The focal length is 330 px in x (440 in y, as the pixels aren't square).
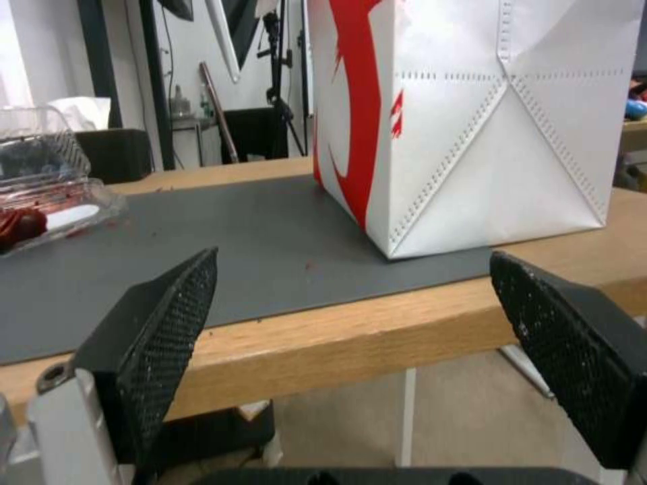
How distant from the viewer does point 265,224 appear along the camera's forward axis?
0.342 metres

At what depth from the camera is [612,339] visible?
74 mm

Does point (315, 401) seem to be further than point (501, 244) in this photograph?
Yes

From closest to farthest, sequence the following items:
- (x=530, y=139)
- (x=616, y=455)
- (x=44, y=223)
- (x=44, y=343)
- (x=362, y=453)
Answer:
1. (x=616, y=455)
2. (x=44, y=343)
3. (x=530, y=139)
4. (x=44, y=223)
5. (x=362, y=453)

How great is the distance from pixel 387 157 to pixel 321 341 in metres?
0.110

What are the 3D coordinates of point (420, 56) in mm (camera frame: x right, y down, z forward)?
(60, -88, 205)

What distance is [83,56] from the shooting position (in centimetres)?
86.7

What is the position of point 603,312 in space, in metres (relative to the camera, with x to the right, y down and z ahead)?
(0.071, 0.013, 0.082)

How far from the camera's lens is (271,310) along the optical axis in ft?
0.606

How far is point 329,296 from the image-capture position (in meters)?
0.195

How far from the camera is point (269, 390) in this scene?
15.9 cm

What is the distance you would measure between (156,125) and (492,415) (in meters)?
1.484

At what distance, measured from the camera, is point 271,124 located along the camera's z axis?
259.4 centimetres

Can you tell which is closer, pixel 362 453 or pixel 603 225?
pixel 603 225

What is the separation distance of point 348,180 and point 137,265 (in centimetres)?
18.9

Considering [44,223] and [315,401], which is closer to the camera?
[44,223]

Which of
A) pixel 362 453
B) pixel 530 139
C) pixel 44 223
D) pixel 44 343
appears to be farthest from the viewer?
pixel 362 453

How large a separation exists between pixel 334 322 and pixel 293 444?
1089mm

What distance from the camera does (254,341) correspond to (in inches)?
6.46

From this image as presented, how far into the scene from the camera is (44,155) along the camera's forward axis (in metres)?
0.456

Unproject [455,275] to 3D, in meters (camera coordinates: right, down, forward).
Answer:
(0.082, 0.016, 0.204)

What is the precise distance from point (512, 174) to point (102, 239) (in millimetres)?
383

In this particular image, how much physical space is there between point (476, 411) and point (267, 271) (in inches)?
48.60
